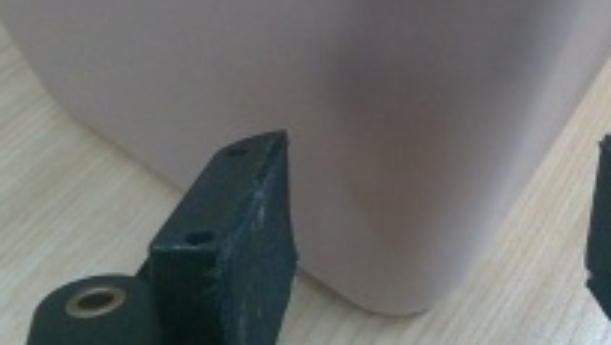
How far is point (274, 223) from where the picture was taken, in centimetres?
9.4
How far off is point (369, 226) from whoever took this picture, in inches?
5.0
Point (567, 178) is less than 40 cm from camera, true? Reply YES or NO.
YES.
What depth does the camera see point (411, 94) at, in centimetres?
9.6
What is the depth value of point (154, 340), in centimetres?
6.8
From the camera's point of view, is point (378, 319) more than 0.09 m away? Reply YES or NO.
YES.
